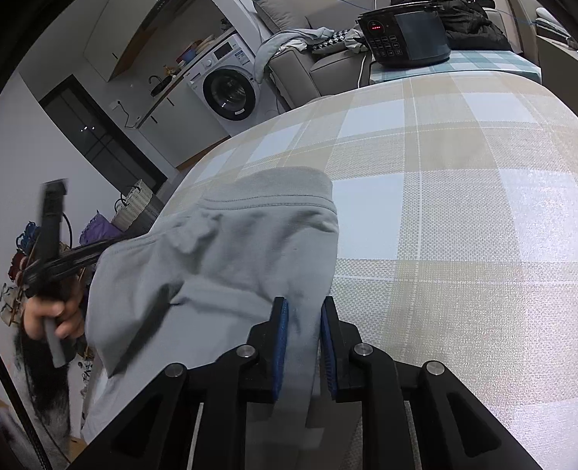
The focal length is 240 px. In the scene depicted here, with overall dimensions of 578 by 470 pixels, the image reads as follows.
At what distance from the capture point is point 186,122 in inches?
85.62

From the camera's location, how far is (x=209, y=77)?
5.074ft

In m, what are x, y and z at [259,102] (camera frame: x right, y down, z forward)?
(-0.252, -1.089, 1.692)

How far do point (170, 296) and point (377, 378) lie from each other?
195 millimetres

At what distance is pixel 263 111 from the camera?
176.9 centimetres

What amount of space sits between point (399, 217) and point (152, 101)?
2.999 metres

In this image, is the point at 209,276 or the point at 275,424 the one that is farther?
the point at 209,276

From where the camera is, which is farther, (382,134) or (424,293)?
(382,134)

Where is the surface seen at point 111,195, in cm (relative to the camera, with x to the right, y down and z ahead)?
(-160.5, -38.0, 164.6)

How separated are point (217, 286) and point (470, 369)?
17.6cm

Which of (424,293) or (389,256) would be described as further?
(389,256)

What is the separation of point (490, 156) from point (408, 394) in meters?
0.172

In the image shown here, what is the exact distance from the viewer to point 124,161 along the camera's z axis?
7.621ft

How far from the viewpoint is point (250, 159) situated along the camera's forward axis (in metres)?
0.330

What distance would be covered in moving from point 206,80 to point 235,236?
2.026 m

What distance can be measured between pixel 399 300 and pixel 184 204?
0.368 metres

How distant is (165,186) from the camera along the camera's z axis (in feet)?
9.080

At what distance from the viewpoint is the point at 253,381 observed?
6.1cm

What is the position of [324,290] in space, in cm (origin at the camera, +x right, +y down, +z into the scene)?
(2.0, 3.2, 13.0)

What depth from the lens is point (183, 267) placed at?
19.6cm

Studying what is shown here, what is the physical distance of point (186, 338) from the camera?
160mm

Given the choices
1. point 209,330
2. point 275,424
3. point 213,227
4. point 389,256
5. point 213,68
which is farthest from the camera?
point 213,68

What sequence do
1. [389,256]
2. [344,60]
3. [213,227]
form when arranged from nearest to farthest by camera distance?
[389,256]
[213,227]
[344,60]
